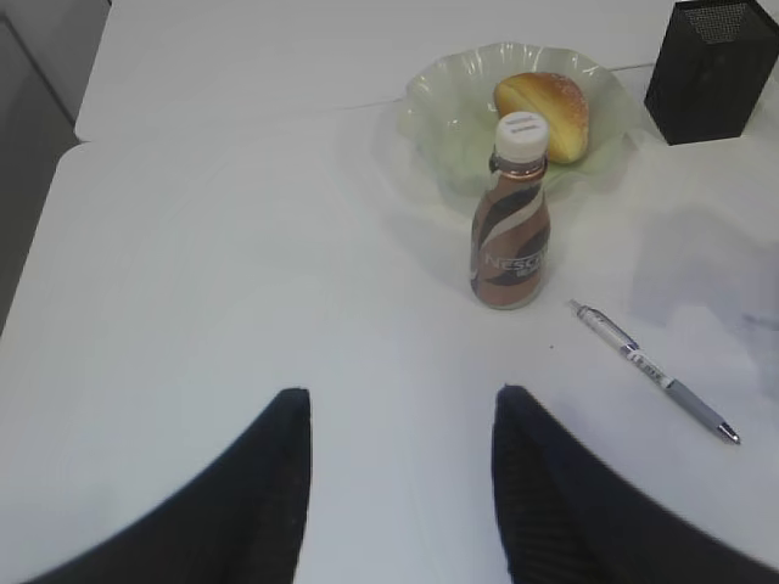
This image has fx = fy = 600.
Toward the black pen holder at x=721, y=43 in the image: is the coffee bottle at x=509, y=236 moved up or down?

up

I need the bread at x=553, y=96 at the black pen holder at x=721, y=43. Do I move it left or right in the picture?

right

If the robot picked up the bread at x=553, y=96 and carried it over to the coffee bottle at x=509, y=236, would it move up or down in the image?

down

Going by the image alone, is the black pen holder at x=721, y=43 on the right or the left of the coffee bottle at x=509, y=236?

right

Is the coffee bottle at x=509, y=236 narrow enough to fit between the fingers when they open to 2 cm? Return a boolean.

false

